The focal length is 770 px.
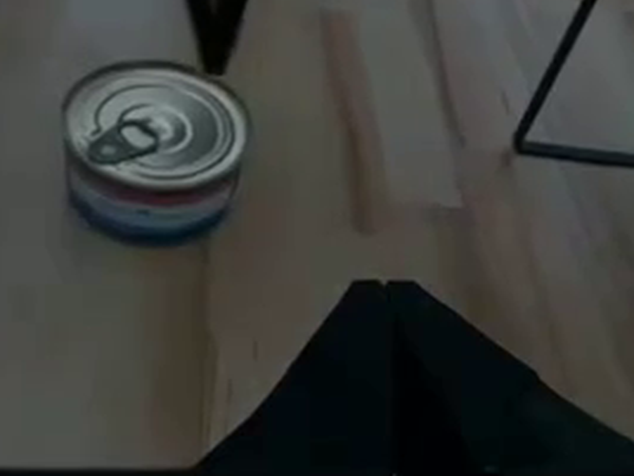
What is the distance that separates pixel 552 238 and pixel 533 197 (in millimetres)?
29

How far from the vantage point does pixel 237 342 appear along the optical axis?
0.327 m

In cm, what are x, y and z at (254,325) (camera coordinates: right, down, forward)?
(-2.7, 3.7, 33.4)

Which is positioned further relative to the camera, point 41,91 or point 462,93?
point 462,93

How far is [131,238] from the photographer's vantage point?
0.345 metres

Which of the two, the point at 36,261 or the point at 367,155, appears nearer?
the point at 36,261

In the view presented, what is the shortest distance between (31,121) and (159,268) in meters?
0.112

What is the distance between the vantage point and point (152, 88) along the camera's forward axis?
1.160 ft

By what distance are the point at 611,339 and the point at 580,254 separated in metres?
0.053

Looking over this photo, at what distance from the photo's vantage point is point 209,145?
0.340m

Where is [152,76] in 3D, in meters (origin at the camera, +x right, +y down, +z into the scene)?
(-0.078, -0.076, 0.358)

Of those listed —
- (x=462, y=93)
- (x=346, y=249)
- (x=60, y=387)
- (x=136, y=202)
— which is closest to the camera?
(x=60, y=387)

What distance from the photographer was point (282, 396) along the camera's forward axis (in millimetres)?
72

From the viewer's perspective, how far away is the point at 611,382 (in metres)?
0.357

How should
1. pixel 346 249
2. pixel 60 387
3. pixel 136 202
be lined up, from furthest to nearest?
1. pixel 346 249
2. pixel 136 202
3. pixel 60 387

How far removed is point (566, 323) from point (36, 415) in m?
0.241

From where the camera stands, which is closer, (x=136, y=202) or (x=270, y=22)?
(x=136, y=202)

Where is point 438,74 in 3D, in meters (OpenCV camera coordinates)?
(0.079, -0.106, 0.492)

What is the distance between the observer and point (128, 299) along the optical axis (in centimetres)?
32.8

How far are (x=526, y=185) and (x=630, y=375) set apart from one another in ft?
0.404

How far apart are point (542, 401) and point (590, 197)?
39.7 centimetres

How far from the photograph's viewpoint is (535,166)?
0.449m

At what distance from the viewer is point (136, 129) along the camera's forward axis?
337 millimetres
